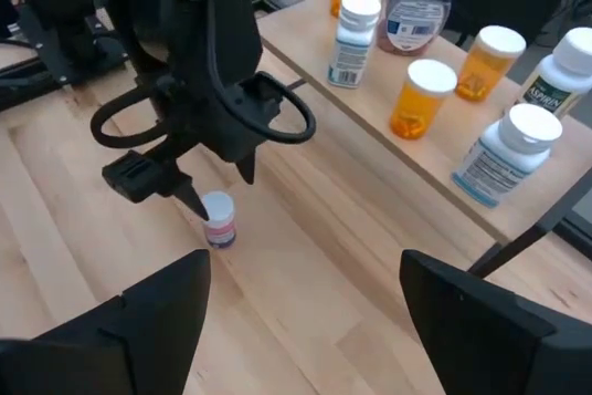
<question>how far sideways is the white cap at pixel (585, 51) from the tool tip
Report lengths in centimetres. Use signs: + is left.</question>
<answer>-25.7</answer>
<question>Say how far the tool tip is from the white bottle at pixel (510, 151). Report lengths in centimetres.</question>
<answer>25.1</answer>
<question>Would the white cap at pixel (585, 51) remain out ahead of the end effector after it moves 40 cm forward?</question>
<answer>No.</answer>
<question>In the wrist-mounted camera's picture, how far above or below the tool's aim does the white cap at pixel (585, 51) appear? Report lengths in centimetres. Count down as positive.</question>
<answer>-6.9</answer>
